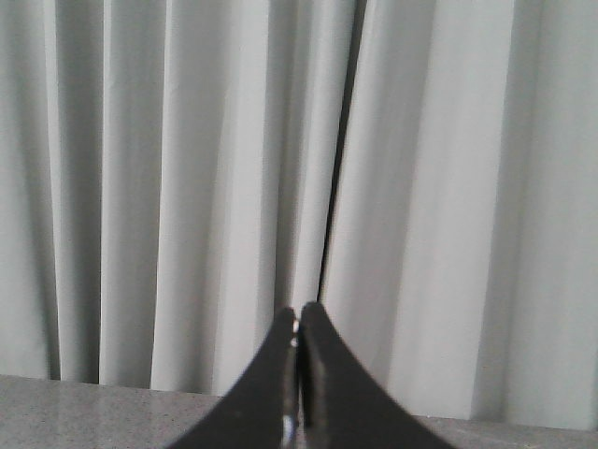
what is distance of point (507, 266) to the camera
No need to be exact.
~67 centimetres
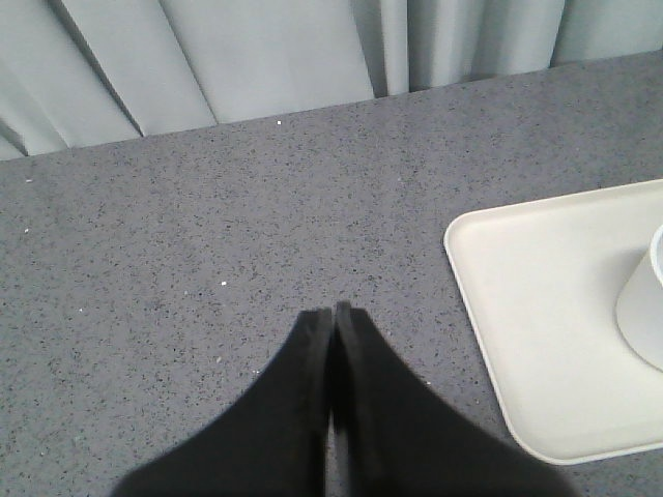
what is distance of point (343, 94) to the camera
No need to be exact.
~60 centimetres
